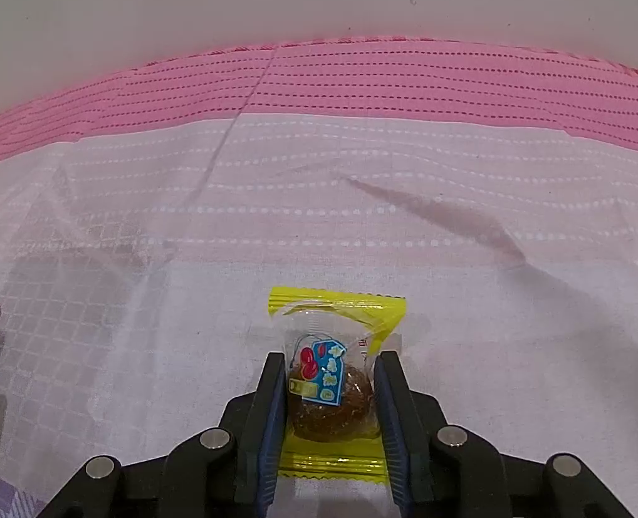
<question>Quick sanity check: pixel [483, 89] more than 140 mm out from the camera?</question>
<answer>Yes.</answer>
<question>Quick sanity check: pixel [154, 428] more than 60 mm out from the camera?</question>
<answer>Yes.</answer>
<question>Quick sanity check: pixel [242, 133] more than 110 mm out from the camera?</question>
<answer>Yes.</answer>
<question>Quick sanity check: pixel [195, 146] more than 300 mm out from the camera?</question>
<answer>No.</answer>
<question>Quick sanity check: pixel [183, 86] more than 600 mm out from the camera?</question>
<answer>No.</answer>
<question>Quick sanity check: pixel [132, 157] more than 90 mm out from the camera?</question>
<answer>Yes.</answer>
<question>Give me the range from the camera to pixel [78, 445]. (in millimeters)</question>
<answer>106</answer>
